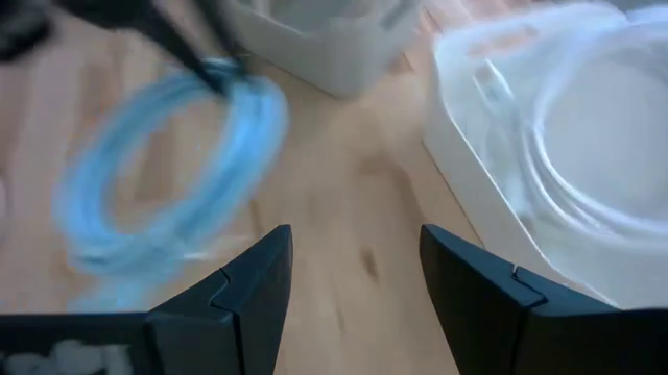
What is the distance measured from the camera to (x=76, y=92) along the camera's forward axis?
31.1 centimetres

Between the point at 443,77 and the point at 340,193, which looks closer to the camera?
the point at 443,77

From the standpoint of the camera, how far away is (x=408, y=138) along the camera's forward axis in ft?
0.920

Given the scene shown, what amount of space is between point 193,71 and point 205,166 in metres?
0.114

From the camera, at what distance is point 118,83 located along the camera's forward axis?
315 millimetres

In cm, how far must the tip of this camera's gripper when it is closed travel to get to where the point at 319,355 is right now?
12.7

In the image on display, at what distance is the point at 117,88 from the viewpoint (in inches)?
12.30

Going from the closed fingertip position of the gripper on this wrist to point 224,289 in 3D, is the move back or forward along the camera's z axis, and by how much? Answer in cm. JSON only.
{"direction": "back", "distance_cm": 4.3}

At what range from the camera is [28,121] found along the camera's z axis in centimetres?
29.4

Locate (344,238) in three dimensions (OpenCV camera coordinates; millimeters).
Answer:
(9, 37, 239)

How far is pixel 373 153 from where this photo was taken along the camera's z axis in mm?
274

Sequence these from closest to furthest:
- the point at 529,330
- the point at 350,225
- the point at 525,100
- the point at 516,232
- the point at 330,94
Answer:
the point at 529,330 < the point at 516,232 < the point at 525,100 < the point at 350,225 < the point at 330,94

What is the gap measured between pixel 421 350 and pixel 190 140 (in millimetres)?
234

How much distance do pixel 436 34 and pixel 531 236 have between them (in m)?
0.235

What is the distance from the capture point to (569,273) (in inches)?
7.08

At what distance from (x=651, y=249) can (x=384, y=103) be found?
0.666 feet

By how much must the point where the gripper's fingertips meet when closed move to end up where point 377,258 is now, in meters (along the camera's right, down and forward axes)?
(0.020, 0.031, 0.122)

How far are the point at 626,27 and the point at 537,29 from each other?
0.052 m

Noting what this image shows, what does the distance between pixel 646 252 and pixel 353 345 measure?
0.160 meters

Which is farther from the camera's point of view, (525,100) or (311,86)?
(311,86)

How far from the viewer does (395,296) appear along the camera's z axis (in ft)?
0.720

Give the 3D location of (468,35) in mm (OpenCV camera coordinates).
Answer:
(90, -99, 223)

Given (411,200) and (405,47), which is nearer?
(411,200)

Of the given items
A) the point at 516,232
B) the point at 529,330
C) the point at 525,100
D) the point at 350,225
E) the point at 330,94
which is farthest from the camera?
the point at 330,94

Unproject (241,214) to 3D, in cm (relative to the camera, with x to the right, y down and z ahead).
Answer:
(-6.7, 2.1, 24.9)

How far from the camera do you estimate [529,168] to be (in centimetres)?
19.4

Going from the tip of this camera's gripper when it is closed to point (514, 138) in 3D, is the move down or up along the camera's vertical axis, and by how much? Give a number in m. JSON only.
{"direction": "up", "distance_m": 0.048}
